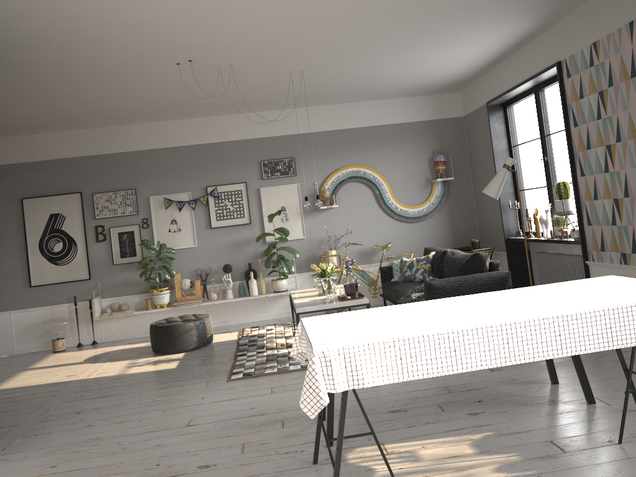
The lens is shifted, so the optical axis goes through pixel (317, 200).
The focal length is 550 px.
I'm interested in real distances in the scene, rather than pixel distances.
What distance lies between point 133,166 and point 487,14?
204 inches

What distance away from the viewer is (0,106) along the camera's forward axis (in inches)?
240

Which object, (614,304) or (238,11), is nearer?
(614,304)

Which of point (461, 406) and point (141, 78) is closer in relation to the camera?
point (461, 406)

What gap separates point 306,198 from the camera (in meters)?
6.10

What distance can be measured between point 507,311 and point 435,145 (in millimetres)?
5900

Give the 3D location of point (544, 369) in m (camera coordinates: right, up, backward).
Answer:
(1.71, -1.27, -4.14)

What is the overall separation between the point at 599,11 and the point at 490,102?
241 centimetres

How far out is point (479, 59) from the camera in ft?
21.6

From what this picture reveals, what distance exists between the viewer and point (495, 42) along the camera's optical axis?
5943 millimetres

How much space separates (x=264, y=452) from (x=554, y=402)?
1.83 m

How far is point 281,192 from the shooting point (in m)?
7.98

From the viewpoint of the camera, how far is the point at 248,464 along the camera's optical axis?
10.1 feet

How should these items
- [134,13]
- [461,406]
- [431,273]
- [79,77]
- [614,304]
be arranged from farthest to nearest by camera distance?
[431,273] → [79,77] → [134,13] → [461,406] → [614,304]

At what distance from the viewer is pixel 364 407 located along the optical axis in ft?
12.4

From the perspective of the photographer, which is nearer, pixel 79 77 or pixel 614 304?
pixel 614 304

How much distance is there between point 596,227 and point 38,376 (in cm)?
602

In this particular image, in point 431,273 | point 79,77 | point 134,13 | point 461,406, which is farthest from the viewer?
point 431,273

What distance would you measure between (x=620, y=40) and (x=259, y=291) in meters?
5.40

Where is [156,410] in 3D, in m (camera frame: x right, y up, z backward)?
(-1.26, -1.63, -4.28)

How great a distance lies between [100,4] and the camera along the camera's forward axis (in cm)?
384

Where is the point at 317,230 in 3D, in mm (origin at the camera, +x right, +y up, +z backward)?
(-14, -435, -8019)

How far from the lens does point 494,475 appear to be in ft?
8.63
